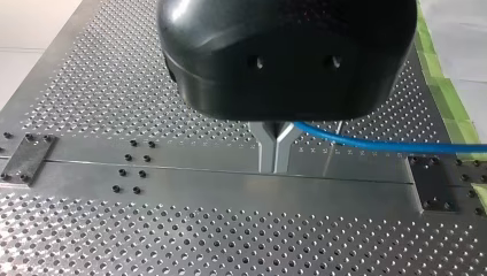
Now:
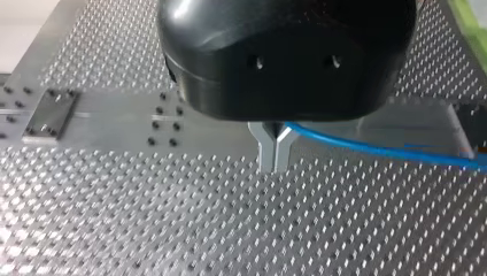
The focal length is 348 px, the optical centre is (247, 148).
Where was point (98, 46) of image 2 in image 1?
[80, 91]
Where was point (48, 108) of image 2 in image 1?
[25, 153]
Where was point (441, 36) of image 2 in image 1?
[406, 87]
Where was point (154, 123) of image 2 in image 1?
[121, 170]
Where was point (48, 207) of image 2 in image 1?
[12, 253]
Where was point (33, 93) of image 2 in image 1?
[13, 138]
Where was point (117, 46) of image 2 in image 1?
[98, 91]
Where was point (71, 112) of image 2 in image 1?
[46, 157]
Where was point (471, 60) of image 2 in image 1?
[433, 111]
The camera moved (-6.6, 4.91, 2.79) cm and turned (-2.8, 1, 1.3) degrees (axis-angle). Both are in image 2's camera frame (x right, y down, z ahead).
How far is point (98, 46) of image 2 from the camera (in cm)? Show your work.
Match in image 1: (80, 91)
Lens distortion: small
With the camera's turn undone = (80, 91) rotated by (2.8, -1, -1.3) degrees = (69, 77)
Disparity in y = 77 - 46 = 31 px
Pixels from centre = 77 - 148 = -71 px
Depth = (focal length · move down - pixels from centre · move ahead) / disparity = (348 · 4.91 - (-71) · 2.79) / 31 = (1708.68 - (-198.09)) / 31 = 1906.77 / 31 = 61.5 cm
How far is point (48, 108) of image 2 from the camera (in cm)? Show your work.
Match in image 1: (25, 153)
Lens distortion: small
With the camera's turn undone = (25, 153) rotated by (2.8, -1, -1.3) degrees = (16, 141)
Disparity in y = 141 - 108 = 33 px
Pixels from centre = 141 - 148 = -7 px
Depth = (focal length · move down - pixels from centre · move ahead) / disparity = (348 · 4.91 - (-7) · 2.79) / 33 = (1708.68 - (-19.53)) / 33 = 1728.21 / 33 = 52.4 cm
